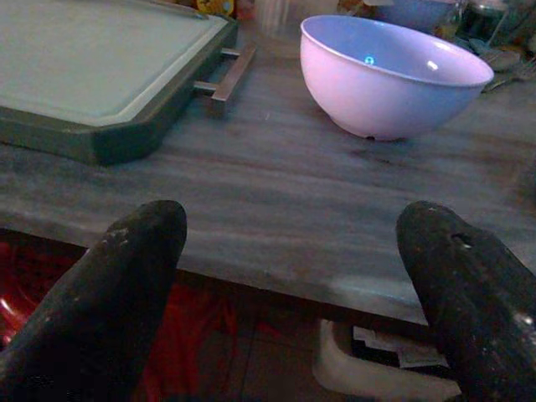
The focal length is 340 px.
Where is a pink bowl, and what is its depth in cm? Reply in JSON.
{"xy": [388, 81], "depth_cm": 20.2}
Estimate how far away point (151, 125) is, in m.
0.206
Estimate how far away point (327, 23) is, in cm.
29.2
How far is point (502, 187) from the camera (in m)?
0.246
